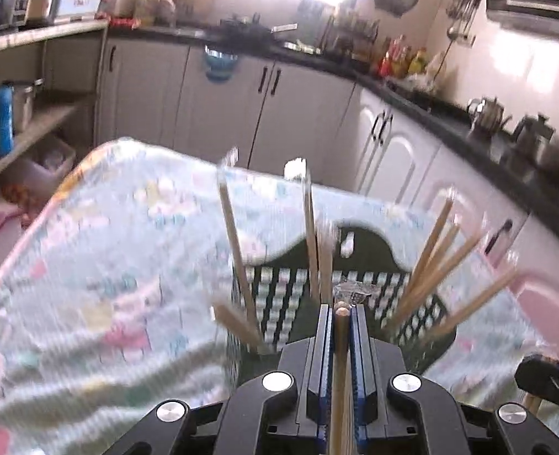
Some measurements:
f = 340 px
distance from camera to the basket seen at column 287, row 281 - 27.0 cm
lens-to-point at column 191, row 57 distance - 139.6 cm
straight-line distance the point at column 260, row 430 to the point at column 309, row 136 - 169.6 cm
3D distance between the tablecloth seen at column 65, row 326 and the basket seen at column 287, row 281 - 23.5 cm
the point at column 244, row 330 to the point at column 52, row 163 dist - 127.2 cm
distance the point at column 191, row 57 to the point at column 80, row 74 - 57.2 cm
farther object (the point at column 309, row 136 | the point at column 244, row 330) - the point at column 309, row 136
